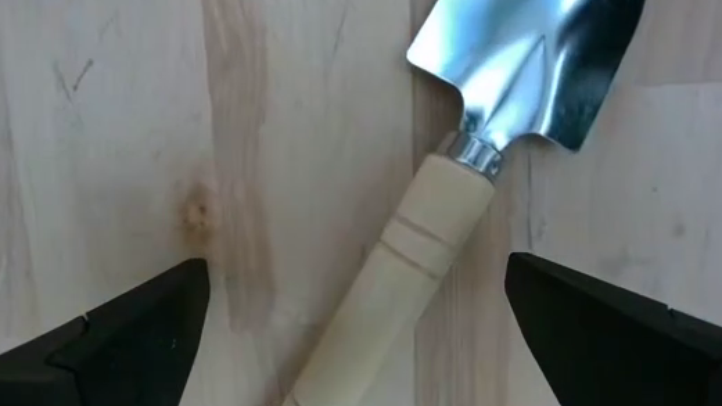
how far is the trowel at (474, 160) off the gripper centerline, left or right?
right: 25 mm

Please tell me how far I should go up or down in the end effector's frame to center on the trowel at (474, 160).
up: 29 mm

